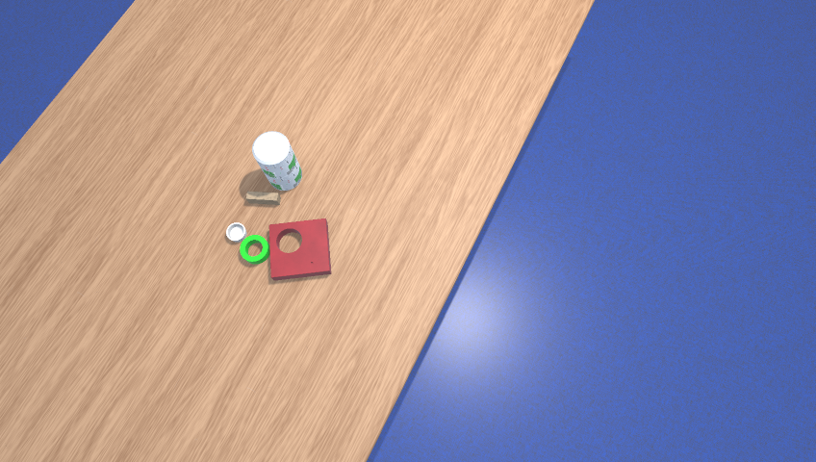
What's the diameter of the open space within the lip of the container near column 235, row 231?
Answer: around 30 mm
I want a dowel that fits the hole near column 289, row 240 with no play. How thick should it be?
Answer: around 47 mm
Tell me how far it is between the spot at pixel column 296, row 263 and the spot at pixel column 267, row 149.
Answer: around 208 mm
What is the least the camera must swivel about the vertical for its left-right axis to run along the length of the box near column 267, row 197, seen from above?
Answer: around 4°
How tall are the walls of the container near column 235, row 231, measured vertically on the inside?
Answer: around 11 mm
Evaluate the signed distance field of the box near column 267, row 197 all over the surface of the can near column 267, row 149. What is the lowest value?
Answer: around 13 mm
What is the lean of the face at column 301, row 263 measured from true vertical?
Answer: around 90°
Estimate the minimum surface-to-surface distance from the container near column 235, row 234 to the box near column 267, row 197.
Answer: around 46 mm
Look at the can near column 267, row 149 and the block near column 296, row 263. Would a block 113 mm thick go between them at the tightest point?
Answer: nope
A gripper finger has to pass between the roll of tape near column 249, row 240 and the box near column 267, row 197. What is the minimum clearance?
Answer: around 68 mm
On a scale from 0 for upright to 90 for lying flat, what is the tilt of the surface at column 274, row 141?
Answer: around 90°
